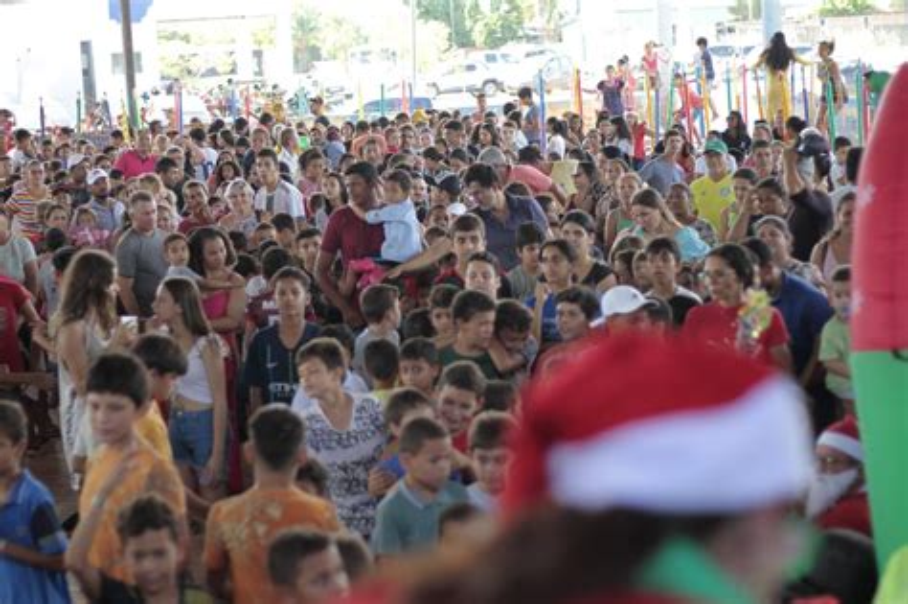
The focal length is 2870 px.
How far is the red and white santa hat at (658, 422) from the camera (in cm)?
310.5
